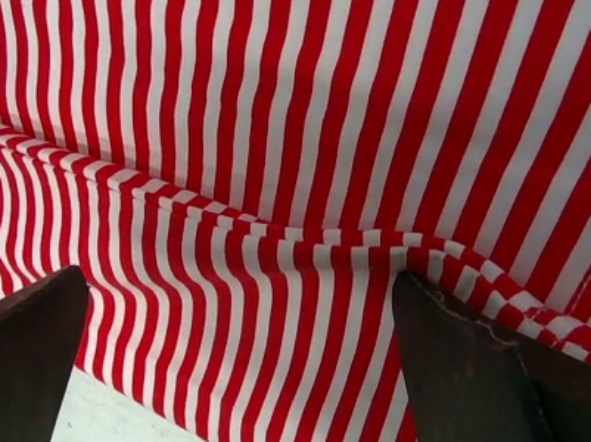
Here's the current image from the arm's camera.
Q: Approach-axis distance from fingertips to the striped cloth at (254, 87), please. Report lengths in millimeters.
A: About 38 millimeters.
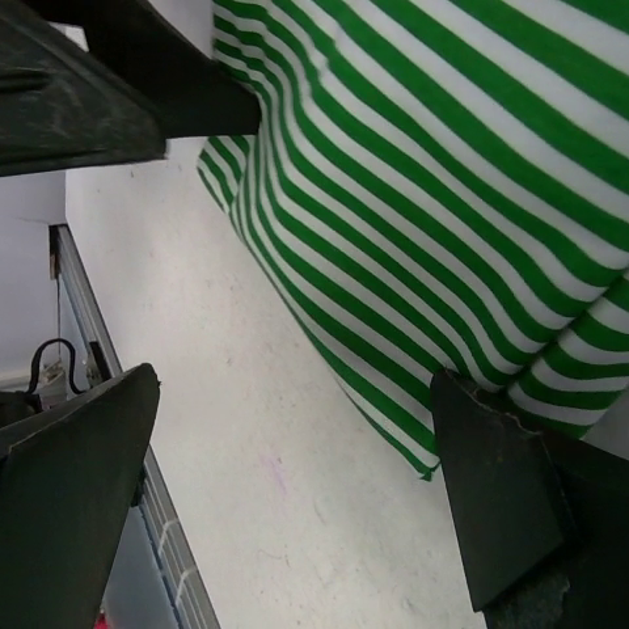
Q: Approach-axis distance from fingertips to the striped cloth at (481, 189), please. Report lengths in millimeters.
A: About 16 millimeters.
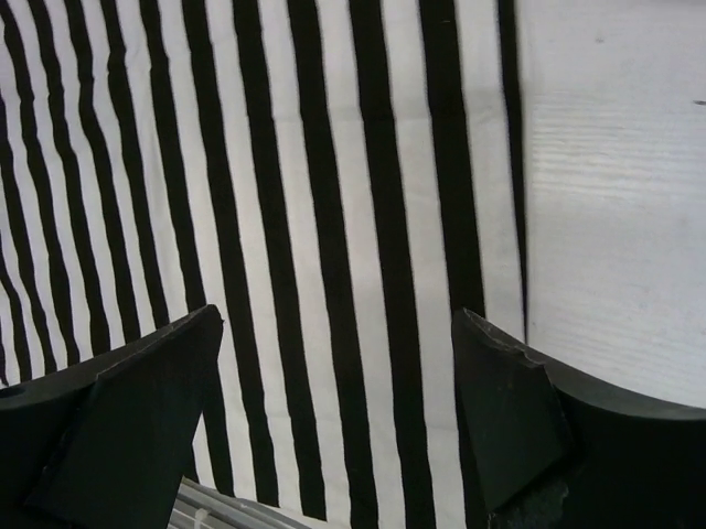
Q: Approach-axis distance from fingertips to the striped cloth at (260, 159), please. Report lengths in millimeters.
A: About 146 millimeters.
